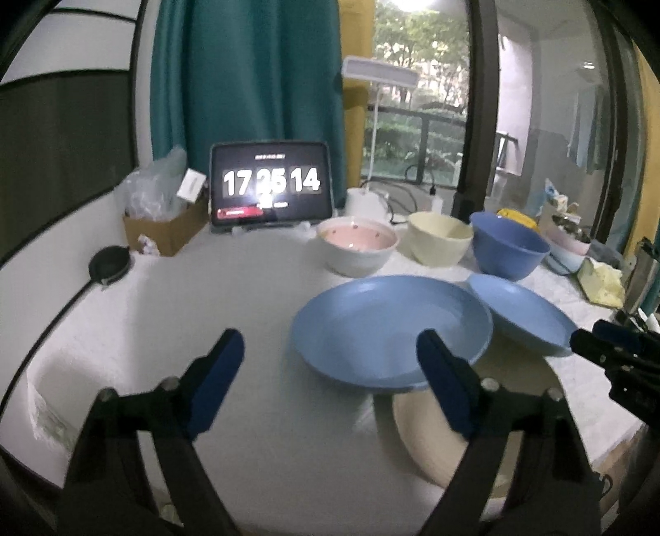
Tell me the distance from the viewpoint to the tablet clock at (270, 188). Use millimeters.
473 millimeters
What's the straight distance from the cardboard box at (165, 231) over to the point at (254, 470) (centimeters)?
36.8 centimeters
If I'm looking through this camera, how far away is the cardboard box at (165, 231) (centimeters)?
35.2 centimeters
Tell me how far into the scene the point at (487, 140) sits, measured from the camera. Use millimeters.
533 millimeters
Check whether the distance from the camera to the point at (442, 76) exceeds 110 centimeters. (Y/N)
N
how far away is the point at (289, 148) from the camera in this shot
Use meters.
0.480 meters
